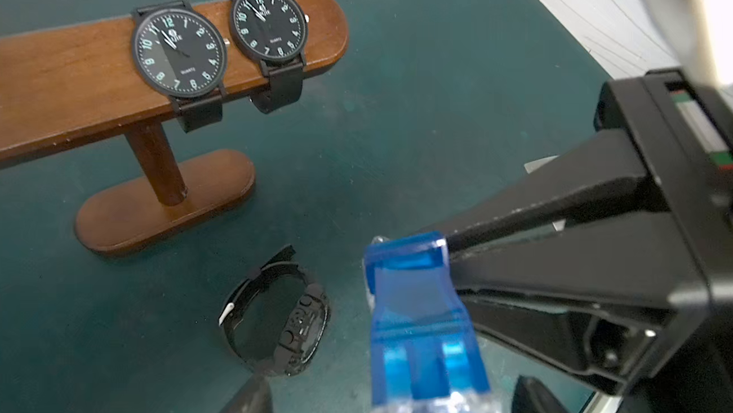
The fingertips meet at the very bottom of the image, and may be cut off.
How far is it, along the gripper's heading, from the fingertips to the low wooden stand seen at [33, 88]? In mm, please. Roughly 95 mm.
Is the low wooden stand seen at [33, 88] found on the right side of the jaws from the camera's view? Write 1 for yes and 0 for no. 0
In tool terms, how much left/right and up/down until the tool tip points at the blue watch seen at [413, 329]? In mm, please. 4 mm right, then 26 mm up.
